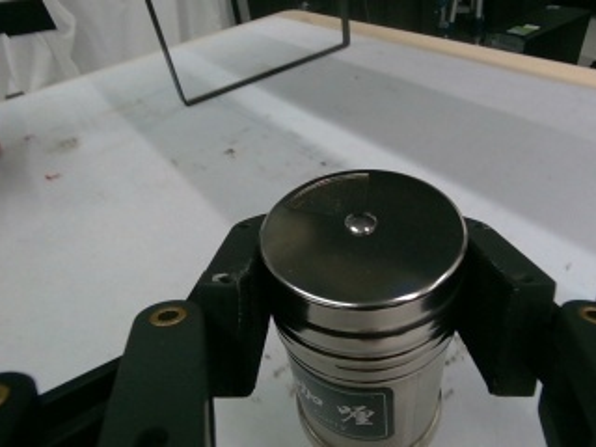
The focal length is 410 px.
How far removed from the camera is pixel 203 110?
0.376 m

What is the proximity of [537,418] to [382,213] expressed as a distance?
118mm

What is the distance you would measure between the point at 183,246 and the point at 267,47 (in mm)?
345

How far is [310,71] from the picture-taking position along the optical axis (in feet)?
1.354

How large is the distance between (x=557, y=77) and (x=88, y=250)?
379 mm

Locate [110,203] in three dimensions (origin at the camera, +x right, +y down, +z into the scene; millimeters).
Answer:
(-125, -13, 279)

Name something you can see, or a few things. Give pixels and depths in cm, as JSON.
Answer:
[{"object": "shiny steel canister", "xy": [364, 280], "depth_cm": 5.8}]

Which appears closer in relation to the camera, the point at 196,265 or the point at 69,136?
the point at 196,265

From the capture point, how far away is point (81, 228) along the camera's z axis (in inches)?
10.34

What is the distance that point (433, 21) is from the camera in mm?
1992

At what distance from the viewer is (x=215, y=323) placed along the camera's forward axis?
2.84 inches

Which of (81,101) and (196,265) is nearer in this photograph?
(196,265)

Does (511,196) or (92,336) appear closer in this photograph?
(92,336)

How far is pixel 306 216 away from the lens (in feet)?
0.232

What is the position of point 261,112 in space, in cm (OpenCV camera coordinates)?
(-3.1, -9.6, 35.4)

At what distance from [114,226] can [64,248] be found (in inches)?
1.19

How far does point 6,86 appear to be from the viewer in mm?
1500

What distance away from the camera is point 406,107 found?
0.324m
